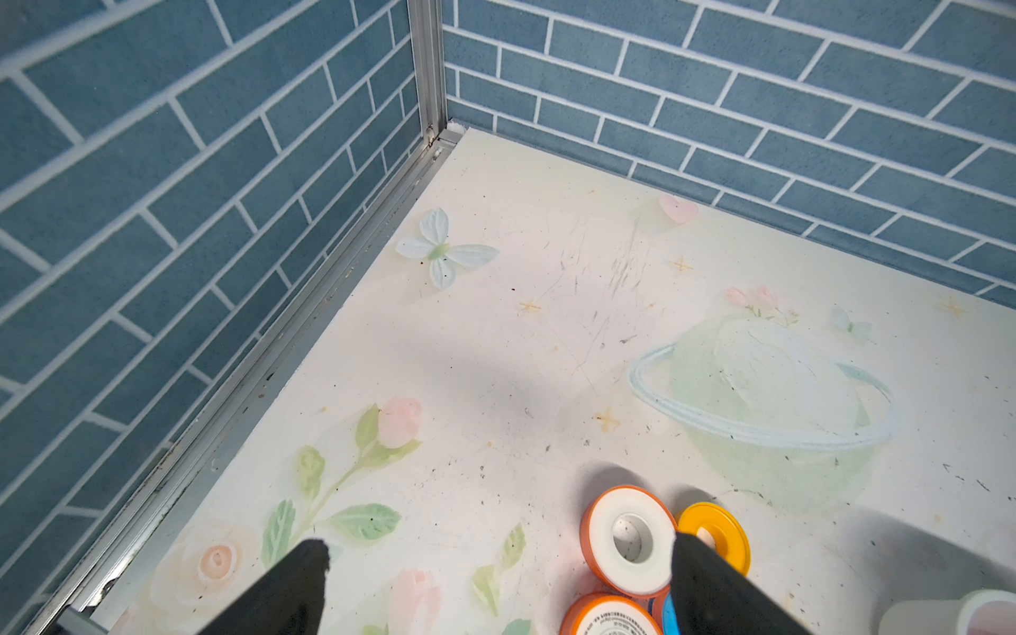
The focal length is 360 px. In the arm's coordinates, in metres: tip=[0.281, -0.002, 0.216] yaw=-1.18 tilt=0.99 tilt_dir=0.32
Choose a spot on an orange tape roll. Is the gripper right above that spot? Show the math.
Orange tape roll: at (629, 527)
Going straight down, the gripper lands at: (470, 551)
Offset right in the picture: about 0.134 m
Offset up in the picture: about 0.015 m
Picture right, in the arm's axes = (cos(yaw), sin(yaw)) = (cos(-1.18), sin(-1.18)) = (0.381, -0.925)
Picture up, in the arm's axes = (-sin(yaw), cos(yaw)) = (0.925, 0.381)
Move = offset right * picture right + offset up * picture up = 0.134 * (0.381, -0.925) + 0.015 * (0.925, 0.381) = (0.065, -0.118) m
New position = tip + move = (0.281, -0.002) + (0.065, -0.118) = (0.346, -0.120) m
Distance to move = sqrt(0.065^2 + (-0.118)^2) = 0.135 m
Lined up (within 0.02 m)? 0.135 >= 0.02, so no
